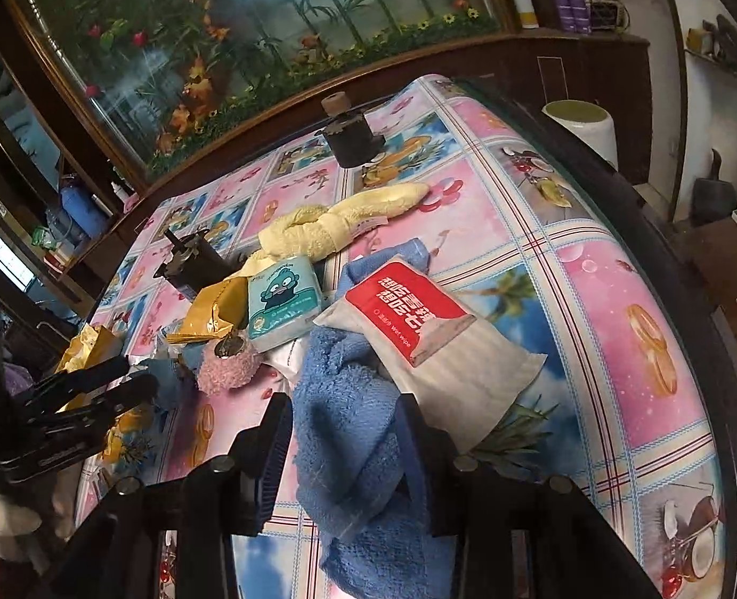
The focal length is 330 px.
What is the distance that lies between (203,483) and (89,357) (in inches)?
14.84

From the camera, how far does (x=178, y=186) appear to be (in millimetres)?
1289

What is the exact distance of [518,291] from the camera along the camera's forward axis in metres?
0.179

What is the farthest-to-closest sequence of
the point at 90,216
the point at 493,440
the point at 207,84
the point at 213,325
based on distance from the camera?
1. the point at 90,216
2. the point at 207,84
3. the point at 213,325
4. the point at 493,440

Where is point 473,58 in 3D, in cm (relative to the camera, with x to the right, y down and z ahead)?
(41.1, -90.4, 94.5)

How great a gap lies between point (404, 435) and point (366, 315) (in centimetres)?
7.6

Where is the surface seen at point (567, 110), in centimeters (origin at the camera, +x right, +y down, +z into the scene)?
(70.4, -66.5, 85.1)

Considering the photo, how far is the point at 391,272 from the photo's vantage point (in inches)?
7.23

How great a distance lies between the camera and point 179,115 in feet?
3.547

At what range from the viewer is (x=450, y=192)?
266mm

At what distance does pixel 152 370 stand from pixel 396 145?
1.187 ft

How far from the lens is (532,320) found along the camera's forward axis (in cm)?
16.4

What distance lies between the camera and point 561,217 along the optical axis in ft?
0.620

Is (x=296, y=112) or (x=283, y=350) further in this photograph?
(x=296, y=112)

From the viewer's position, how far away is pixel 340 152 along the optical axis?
381 millimetres

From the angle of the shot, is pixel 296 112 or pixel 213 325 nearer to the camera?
pixel 213 325

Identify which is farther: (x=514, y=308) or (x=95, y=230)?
(x=95, y=230)

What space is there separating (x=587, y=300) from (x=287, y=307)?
183 mm

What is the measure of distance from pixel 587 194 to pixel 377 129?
0.336 meters

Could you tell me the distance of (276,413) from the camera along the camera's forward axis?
10.1 centimetres

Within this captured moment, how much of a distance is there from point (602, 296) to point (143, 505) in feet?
0.692

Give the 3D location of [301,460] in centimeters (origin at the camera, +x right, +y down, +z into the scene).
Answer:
(-2.7, 6.8, 12.5)

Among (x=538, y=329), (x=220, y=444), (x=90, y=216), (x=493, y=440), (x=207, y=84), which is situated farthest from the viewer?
(x=90, y=216)
